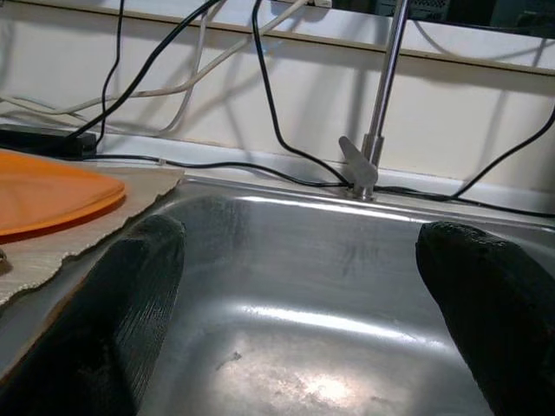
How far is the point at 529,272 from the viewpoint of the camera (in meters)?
0.065

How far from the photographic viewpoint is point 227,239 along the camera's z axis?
44.6 cm

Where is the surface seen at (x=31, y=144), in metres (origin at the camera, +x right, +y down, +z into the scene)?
(-0.336, -0.083, 0.475)

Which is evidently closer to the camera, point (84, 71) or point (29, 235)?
point (29, 235)

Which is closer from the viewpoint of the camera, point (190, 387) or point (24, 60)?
point (190, 387)

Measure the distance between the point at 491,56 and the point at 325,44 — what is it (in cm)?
21.9

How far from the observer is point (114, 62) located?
0.507 m

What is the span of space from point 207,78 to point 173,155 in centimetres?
12.6

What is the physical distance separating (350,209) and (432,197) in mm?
158

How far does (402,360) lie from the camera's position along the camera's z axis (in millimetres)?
456

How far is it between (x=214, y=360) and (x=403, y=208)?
1.009 feet

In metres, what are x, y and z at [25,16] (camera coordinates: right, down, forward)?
(-0.359, -0.270, 0.497)

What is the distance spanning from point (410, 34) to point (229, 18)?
238mm

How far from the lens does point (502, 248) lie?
0.072 meters

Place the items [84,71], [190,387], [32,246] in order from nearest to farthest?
[32,246], [190,387], [84,71]

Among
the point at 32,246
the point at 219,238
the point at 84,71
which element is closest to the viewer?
the point at 32,246

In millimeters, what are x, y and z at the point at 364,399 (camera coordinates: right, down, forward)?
(100, 221, 396)

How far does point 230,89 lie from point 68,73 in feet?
0.786

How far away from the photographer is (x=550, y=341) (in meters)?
0.056

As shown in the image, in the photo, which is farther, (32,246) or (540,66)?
(540,66)

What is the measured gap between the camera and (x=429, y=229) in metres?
0.095

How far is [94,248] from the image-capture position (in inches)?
9.58

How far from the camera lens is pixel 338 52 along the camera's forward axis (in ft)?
1.617
